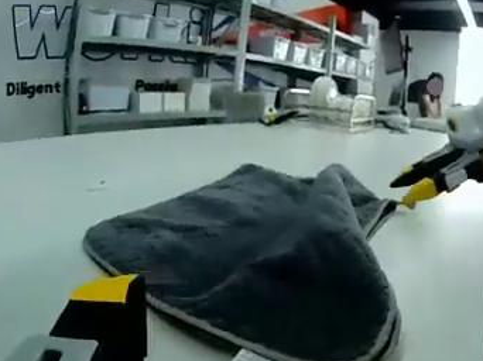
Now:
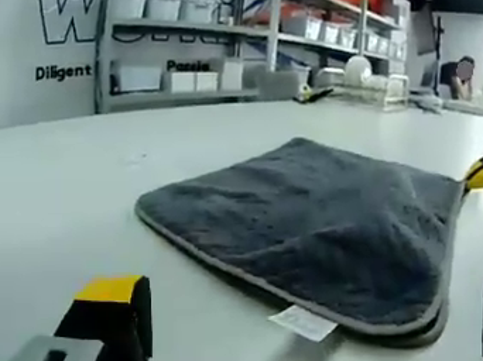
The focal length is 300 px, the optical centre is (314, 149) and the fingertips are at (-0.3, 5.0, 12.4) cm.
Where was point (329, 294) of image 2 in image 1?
[277, 333]
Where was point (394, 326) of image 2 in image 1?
out of view
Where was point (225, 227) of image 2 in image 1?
[170, 265]
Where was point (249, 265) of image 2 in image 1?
[191, 307]
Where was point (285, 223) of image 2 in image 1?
[232, 258]
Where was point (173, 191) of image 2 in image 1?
[119, 224]
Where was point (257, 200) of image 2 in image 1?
[204, 234]
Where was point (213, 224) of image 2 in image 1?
[159, 262]
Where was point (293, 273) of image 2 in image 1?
[238, 313]
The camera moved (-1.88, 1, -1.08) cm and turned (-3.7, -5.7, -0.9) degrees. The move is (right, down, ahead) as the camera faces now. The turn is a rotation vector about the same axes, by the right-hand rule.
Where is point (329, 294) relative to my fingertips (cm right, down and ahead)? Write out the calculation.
Same point in image 1: (277, 333)
Lens distortion: too large to triangulate
Estimated depth ≈ 18.3 cm
Right of the camera ≈ 1.0 cm
Down from the camera ≈ 9.6 cm
Offset = (right, down, depth) − fingertips = (1.0, 9.6, 18.3) − (-0.3, 5.0, 12.4) = (1.3, 4.6, 5.9) cm
Between the fingers? no
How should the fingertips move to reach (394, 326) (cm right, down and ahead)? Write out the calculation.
Same point in image 1: out of view, so can't triangulate
Estimated depth ≈ 15.6 cm
Right of the camera ≈ 4.9 cm
Down from the camera ≈ 10.9 cm
Offset = (right, down, depth) − fingertips = (4.9, 10.9, 15.6) − (-0.3, 5.0, 12.4) = (5.2, 5.9, 3.2) cm
Between the fingers? no
